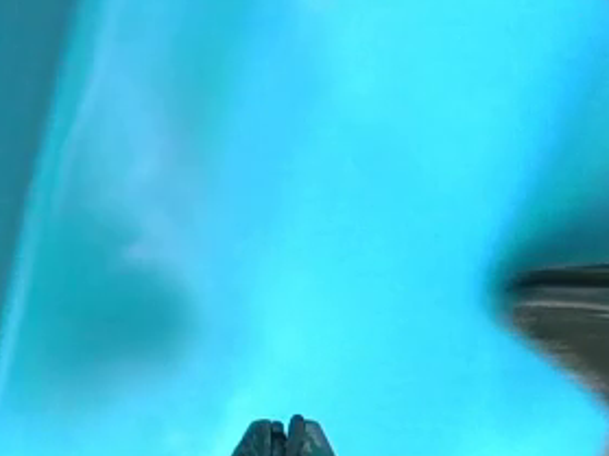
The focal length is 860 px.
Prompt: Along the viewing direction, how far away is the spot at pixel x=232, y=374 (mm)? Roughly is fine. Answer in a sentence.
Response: The distance between the lens and the spot at pixel x=232, y=374 is 169 mm.

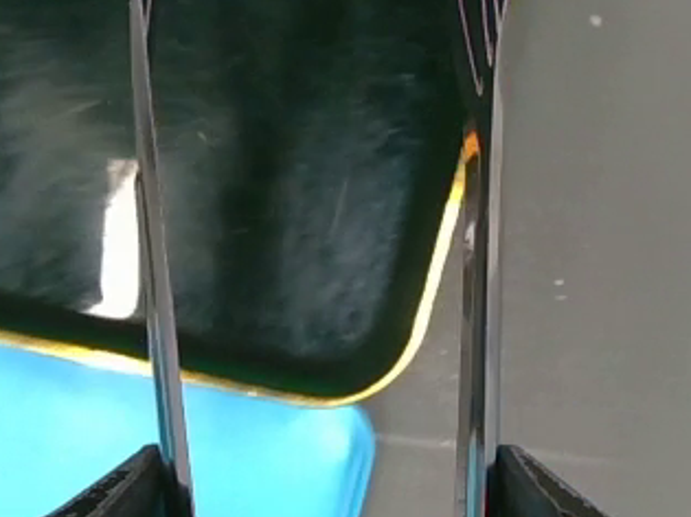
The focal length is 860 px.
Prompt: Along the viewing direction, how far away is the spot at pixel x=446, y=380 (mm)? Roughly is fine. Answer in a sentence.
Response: The distance between the lens and the spot at pixel x=446, y=380 is 288 mm.

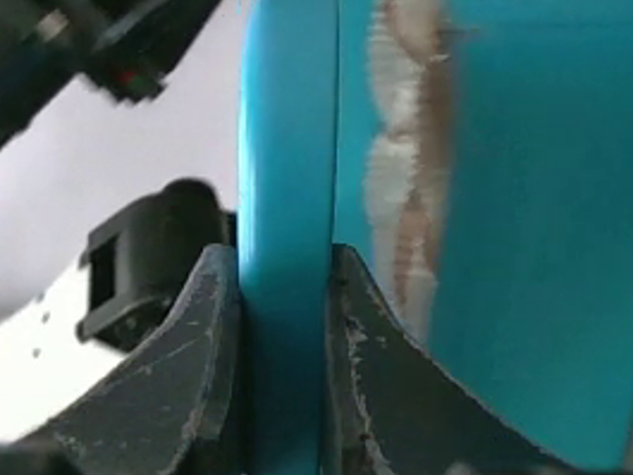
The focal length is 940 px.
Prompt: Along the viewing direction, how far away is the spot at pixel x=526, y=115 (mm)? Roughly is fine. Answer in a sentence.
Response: The distance between the lens and the spot at pixel x=526, y=115 is 193 mm.

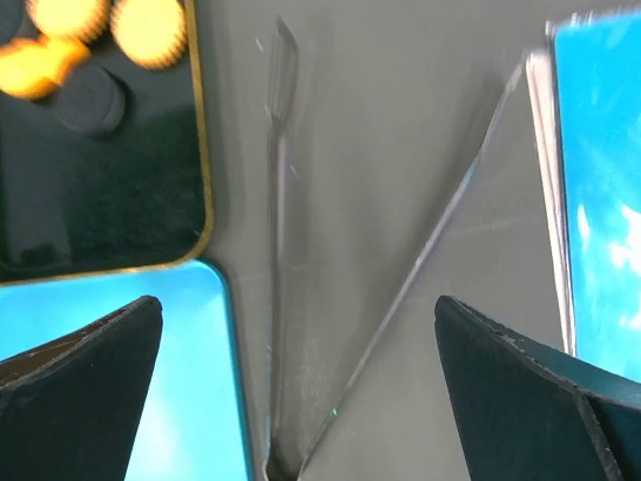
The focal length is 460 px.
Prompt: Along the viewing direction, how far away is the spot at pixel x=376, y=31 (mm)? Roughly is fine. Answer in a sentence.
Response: The distance between the lens and the spot at pixel x=376, y=31 is 283 mm.

